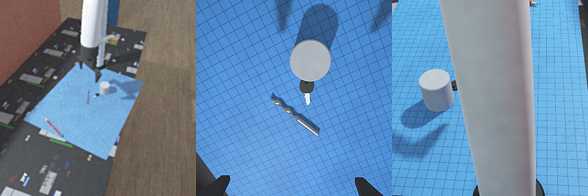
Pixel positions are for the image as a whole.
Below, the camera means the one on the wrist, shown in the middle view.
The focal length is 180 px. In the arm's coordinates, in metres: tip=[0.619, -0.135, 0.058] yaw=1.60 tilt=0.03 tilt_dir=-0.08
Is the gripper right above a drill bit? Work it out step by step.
Drill bit: at (296, 117)
Where the gripper would land: (296, 115)
Offset right in the picture ≈ -0.001 m
Offset up in the picture ≈ -0.002 m
Picture right, in the arm's axes = (cos(yaw), sin(yaw)) = (cos(1.60), sin(1.60)) = (-0.029, 1.000)
Picture up, in the arm's axes = (-sin(yaw), cos(yaw)) = (-1.000, -0.029)
Move = offset right × picture right + offset up × picture up = -0.001 × (-0.029, 1.000) + (-0.002) × (-1.000, -0.029) = (0.002, -0.001) m
Target = tip + move = (0.619, -0.135) + (0.002, -0.001) = (0.621, -0.136) m
Distance to move = √(0.002² + (-0.001)²) = 0.002 m
Lined up (within 0.02 m)? 0.002 < 0.02, so yes
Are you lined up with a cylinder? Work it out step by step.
Cylinder: at (310, 60)
Where the gripper would land: (296, 115)
Offset right in the picture ≈ 0.018 m
Offset up in the picture ≈ 0.090 m
Picture right, in the arm's axes = (cos(yaw), sin(yaw)) = (cos(1.60), sin(1.60)) = (-0.029, 1.000)
Picture up, in the arm's axes = (-sin(yaw), cos(yaw)) = (-1.000, -0.029)
Move = offset right × picture right + offset up × picture up = 0.018 × (-0.029, 1.000) + 0.090 × (-1.000, -0.029) = (-0.091, 0.015) m
Target = tip + move = (0.619, -0.135) + (-0.091, 0.015) = (0.528, -0.120) m
Distance to move = √((-0.091)² + 0.015²) = 0.092 m
Lined up (within 0.02 m)? 0.092 ≥ 0.02, so no
